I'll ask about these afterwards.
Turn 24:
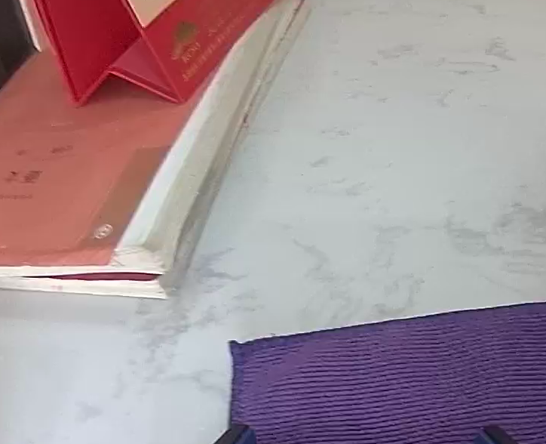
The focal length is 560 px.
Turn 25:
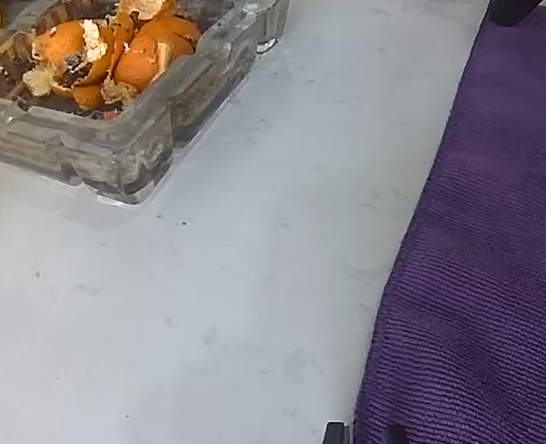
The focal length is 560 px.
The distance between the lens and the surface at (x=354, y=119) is 0.249 m.
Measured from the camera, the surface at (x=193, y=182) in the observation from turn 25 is 0.233 m away.
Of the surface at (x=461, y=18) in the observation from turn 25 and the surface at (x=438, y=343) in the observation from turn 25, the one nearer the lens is the surface at (x=438, y=343) in the observation from turn 25.
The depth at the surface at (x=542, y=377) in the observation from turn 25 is 0.167 m.
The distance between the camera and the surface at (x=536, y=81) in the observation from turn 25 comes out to 0.261 m.
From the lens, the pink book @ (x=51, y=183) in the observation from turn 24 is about 0.248 m away.
